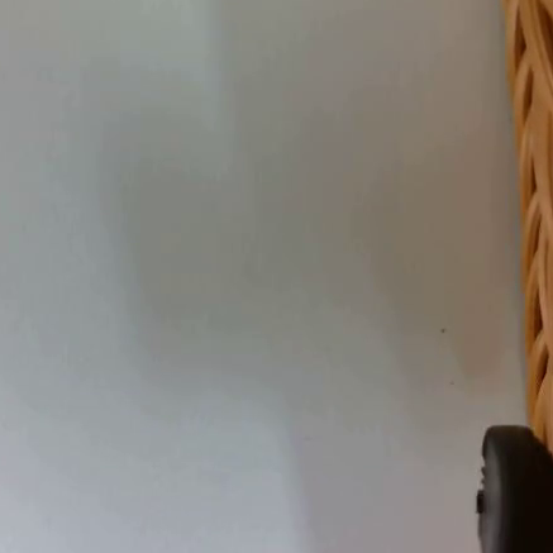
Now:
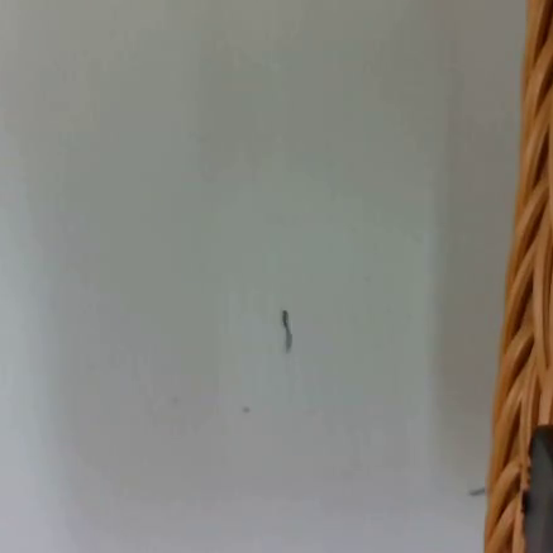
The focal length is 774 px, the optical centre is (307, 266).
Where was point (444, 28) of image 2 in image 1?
out of view
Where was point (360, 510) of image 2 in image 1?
out of view
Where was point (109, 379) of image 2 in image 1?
out of view
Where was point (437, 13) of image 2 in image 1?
out of view
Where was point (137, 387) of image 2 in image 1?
out of view
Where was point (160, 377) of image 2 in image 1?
out of view
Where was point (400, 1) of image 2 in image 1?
out of view
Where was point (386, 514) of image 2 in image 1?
out of view
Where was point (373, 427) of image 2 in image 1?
out of view
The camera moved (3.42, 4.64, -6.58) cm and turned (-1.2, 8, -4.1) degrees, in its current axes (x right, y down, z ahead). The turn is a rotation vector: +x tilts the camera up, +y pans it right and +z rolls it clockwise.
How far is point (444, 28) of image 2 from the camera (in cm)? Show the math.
Same point in image 1: out of view, so can't triangulate
Estimated depth ≈ 22.8 cm
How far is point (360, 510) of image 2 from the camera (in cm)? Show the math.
Same point in image 1: out of view, so can't triangulate
Estimated depth ≈ 26.3 cm
